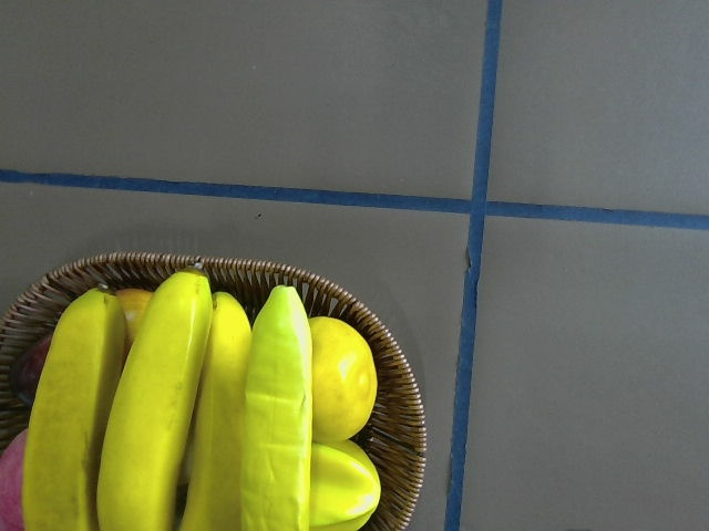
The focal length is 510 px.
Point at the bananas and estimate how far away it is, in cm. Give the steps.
Position in the image: (166, 408)
Edge pixels: (115, 395), (192, 410)
Apparent size = sqrt((192 - 115)**2 + (410 - 395)**2) = 78 px
Real size ~ 4.1 cm
Distance = focal length * real size / apparent size = 510 * 4.1 / 78 = 26.8 cm
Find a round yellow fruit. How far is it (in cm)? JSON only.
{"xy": [340, 377], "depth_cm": 29.8}
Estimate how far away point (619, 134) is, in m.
0.356
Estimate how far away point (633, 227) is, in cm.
35.4
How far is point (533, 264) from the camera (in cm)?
36.1
